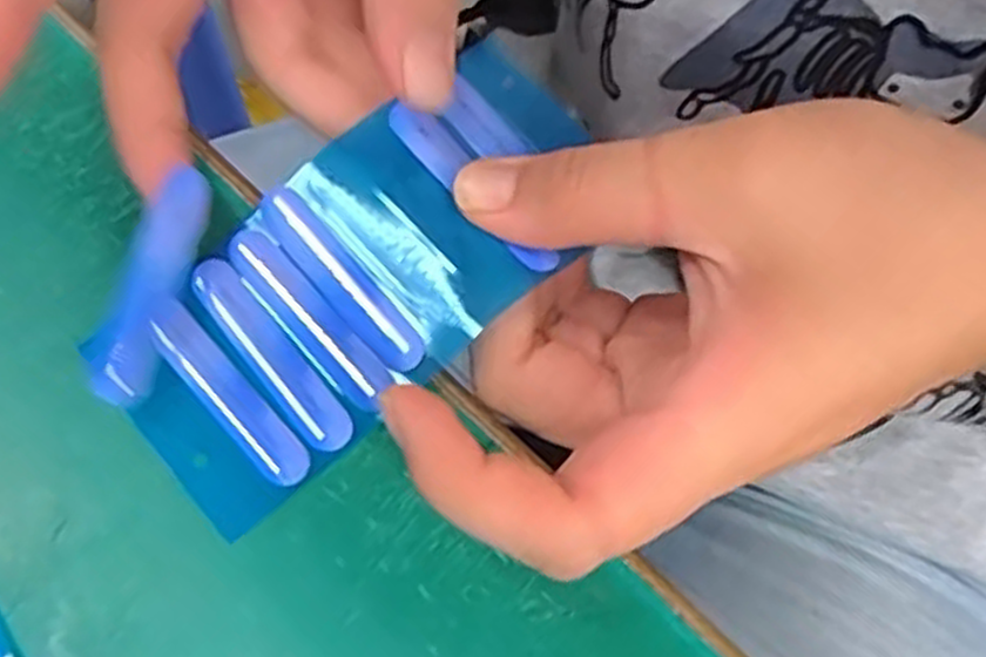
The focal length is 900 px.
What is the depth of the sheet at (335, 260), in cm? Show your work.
Edge pixels: (134, 426), (543, 88)
True size ≈ 11.3 cm
Apparent size = √((543 − 134)² + (426 − 88)²) = 531 px
Distance = focal length × true size / apparent size = 900 × 11.3 / 531 = 19.2 cm
